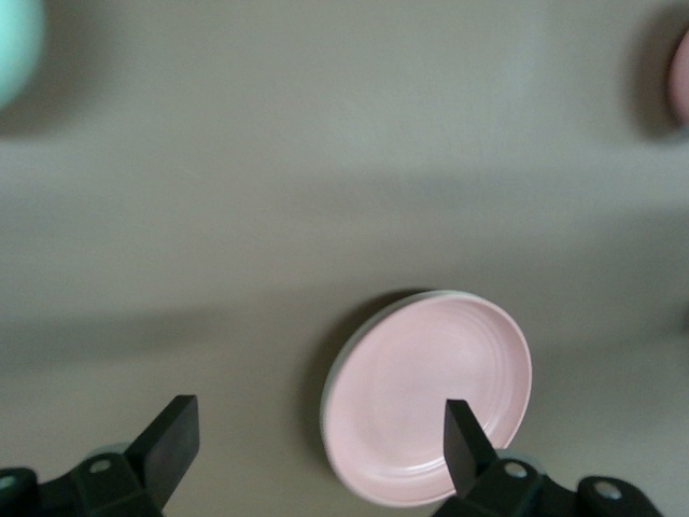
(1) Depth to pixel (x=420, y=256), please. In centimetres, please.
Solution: 36.1
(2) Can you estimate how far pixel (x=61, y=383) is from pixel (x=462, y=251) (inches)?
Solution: 13.1
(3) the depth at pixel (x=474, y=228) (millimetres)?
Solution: 371
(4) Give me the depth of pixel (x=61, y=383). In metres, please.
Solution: 0.299
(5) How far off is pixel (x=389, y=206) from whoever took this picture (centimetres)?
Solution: 34.2
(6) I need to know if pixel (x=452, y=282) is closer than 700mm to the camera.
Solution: Yes
